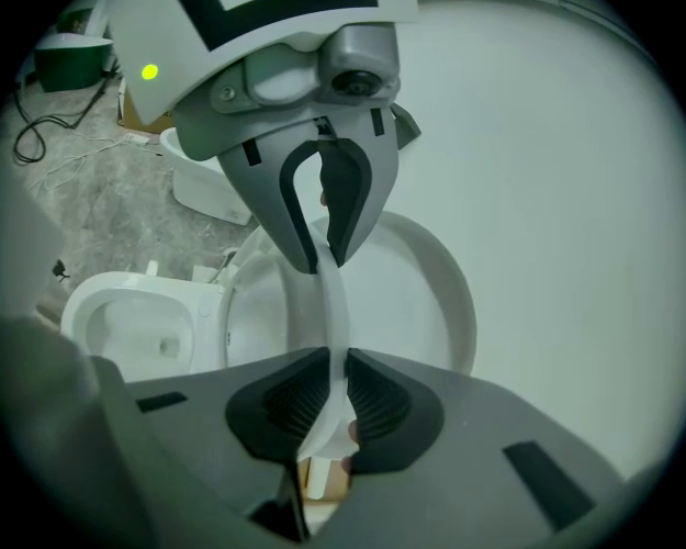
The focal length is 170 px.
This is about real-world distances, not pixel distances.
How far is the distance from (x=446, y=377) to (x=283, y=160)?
12.0 centimetres

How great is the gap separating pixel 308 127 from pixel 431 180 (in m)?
0.47

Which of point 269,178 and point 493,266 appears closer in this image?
point 269,178

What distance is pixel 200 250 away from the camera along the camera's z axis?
0.79 metres

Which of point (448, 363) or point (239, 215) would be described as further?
point (239, 215)

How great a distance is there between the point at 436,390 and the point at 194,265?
1.11 metres

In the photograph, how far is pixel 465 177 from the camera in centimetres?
33.3

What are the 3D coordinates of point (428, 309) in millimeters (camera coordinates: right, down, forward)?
(97, 40, 175)

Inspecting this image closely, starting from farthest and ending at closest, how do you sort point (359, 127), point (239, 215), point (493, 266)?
point (239, 215) → point (493, 266) → point (359, 127)

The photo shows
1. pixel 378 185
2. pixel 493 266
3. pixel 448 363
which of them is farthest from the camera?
pixel 493 266

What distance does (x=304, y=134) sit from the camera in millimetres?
60

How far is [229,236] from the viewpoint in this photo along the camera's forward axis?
37.88 inches

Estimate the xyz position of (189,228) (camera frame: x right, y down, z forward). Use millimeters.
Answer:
(-940, -272, 771)

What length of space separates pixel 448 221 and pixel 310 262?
39.9cm

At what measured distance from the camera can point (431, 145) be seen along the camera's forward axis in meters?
0.40

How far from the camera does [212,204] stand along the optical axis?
2.788 feet

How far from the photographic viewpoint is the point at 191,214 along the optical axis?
2.638 ft

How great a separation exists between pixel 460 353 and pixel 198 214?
1.36 metres

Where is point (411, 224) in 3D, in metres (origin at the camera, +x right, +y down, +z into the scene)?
(0.082, -0.060, 0.186)

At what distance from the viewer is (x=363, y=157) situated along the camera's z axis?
0.260ft

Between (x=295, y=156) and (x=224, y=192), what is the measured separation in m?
1.11

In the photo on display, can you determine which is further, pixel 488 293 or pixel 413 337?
pixel 488 293

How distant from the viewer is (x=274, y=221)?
0.277ft
